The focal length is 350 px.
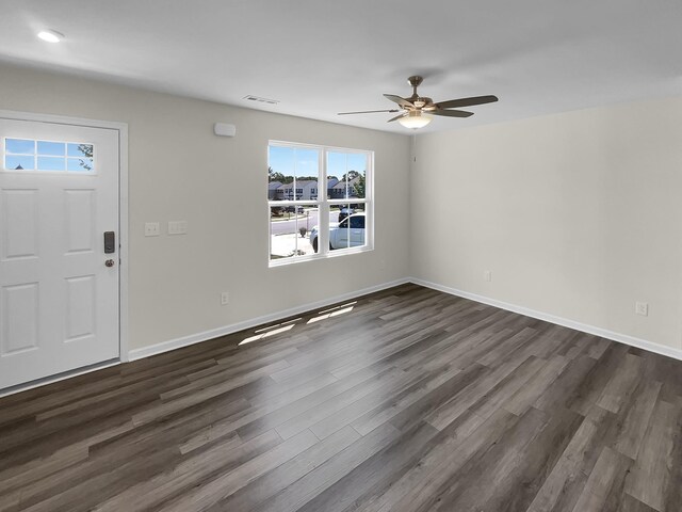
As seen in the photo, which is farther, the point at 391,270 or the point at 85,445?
the point at 391,270

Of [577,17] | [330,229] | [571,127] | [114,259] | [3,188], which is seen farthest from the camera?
[330,229]

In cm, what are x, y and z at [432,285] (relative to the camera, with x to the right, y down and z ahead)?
(149, 48, 571)

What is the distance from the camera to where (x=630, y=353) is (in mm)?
3475

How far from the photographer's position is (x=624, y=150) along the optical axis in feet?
11.8

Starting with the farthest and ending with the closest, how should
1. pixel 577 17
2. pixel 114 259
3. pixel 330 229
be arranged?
pixel 330 229 → pixel 114 259 → pixel 577 17

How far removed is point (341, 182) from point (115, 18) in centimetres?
338

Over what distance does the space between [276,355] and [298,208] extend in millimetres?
1977

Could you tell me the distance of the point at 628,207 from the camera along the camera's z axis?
3613 mm

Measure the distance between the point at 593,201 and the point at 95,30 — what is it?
4660 mm

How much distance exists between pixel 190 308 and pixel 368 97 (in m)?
2.80

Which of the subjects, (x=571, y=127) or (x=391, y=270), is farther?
(x=391, y=270)

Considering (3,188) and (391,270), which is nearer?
(3,188)

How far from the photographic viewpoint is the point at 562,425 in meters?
2.38

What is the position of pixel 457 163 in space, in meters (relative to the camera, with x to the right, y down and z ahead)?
(1.72, -1.36, 5.14)

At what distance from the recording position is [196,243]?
3619 mm

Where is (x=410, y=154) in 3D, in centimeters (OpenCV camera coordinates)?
(115, -168, 575)

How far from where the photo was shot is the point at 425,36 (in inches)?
83.7

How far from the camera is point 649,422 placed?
2.40 metres

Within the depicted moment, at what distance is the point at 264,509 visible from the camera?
5.70 ft

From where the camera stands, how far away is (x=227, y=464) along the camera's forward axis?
2023 millimetres

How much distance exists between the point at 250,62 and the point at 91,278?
7.52 feet

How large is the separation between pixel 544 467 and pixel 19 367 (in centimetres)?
384
